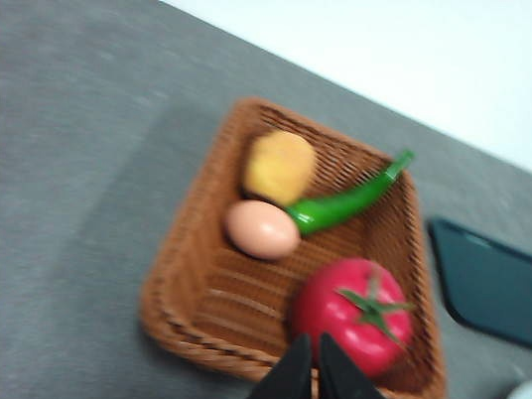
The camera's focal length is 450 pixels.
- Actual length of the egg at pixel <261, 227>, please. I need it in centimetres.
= 6.0
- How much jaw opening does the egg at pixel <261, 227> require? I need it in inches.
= 1.6
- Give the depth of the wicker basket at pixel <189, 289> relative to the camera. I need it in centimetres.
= 29.8
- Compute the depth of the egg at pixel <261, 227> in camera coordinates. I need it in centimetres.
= 34.3
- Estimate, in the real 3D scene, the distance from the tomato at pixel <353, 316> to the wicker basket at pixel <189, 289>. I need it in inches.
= 4.3
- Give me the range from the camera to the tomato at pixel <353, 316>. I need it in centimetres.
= 28.4
